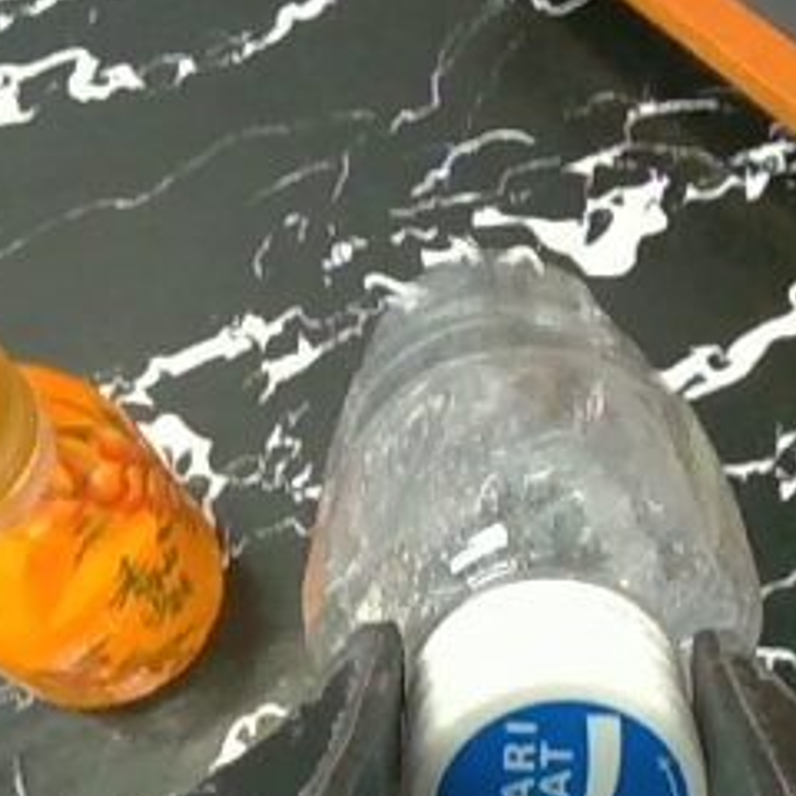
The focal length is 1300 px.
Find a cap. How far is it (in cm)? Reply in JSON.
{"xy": [555, 781], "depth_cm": 12.3}
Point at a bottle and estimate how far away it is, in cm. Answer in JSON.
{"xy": [34, 538], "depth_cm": 26.0}
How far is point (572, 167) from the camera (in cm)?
39.3
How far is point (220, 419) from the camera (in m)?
0.364
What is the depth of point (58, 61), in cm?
41.3
